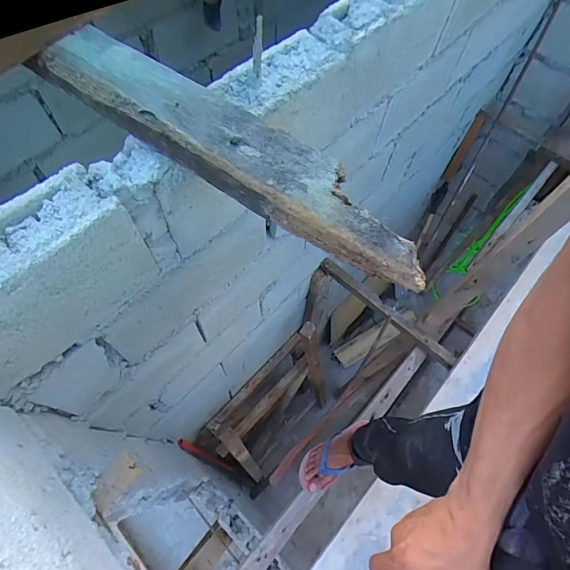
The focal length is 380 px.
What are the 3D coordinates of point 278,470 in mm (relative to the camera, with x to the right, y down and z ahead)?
(-46, 1302, 2662)

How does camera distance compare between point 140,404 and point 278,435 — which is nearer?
point 140,404

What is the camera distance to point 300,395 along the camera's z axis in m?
2.77

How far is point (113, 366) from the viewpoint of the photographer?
744 millimetres

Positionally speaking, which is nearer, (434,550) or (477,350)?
(434,550)

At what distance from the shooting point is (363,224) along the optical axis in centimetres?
39.6

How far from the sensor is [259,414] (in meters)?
1.83

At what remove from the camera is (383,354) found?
180.9 centimetres

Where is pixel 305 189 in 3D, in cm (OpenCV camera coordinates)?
(2.3, -10.5, 41.6)

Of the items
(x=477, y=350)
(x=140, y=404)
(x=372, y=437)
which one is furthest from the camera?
(x=477, y=350)

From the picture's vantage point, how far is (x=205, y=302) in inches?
34.57

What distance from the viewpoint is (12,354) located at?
0.49 meters

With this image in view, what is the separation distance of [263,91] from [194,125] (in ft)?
0.55

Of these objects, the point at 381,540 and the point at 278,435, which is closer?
the point at 381,540

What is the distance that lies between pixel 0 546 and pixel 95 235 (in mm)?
317

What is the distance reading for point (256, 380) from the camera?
190.5 cm

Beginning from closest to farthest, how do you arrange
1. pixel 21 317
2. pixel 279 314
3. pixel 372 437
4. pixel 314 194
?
pixel 314 194 → pixel 21 317 → pixel 372 437 → pixel 279 314

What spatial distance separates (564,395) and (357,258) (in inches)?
8.13

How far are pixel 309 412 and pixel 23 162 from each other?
7.545 feet

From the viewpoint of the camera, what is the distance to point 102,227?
0.46m

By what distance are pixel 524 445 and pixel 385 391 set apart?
38.94 inches

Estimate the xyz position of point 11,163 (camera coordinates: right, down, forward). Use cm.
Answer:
(-94.7, -41.9, 131.0)

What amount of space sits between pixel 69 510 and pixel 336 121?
0.79m
